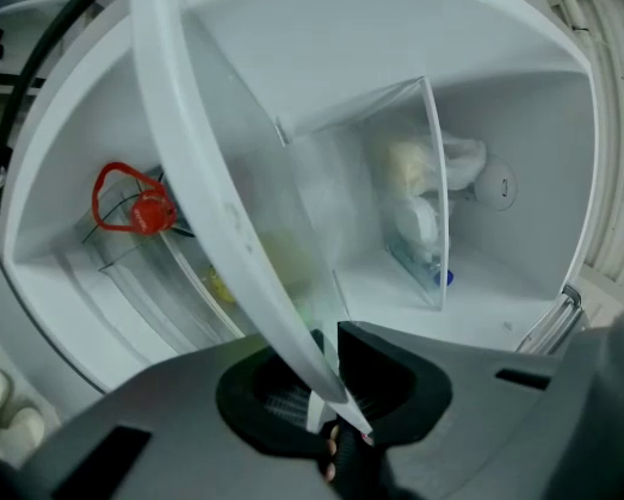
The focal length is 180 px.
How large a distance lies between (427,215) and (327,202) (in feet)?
0.866

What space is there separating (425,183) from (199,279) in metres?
0.433

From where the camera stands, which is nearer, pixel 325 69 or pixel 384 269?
pixel 325 69

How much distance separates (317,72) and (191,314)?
0.331 m

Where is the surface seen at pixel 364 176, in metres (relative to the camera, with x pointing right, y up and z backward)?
(0.143, 0.204, -0.457)

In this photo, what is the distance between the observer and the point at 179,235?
8.54 inches

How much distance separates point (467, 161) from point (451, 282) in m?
0.271

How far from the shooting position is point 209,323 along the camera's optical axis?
0.833 feet

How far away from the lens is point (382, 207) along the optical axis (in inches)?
18.65

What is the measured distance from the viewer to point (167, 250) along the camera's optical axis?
0.200 m

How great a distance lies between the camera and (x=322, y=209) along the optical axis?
19.17 inches

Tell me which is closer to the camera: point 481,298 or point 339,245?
point 481,298

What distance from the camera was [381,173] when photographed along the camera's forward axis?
0.395m

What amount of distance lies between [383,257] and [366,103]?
0.419m

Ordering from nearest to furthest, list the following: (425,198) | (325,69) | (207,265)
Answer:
1. (325,69)
2. (207,265)
3. (425,198)

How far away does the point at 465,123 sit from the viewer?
0.837 feet

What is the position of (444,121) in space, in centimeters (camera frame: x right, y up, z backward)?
(30.9, 30.5, -29.9)

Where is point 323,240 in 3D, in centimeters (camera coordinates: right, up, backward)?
(3.5, 2.8, -52.8)

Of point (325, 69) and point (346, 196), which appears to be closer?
point (325, 69)

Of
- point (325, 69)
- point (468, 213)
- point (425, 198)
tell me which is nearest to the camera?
point (325, 69)

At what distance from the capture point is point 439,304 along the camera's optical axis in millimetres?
314

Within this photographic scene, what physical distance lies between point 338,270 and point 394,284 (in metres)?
0.187

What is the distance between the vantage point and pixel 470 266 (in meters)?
0.354
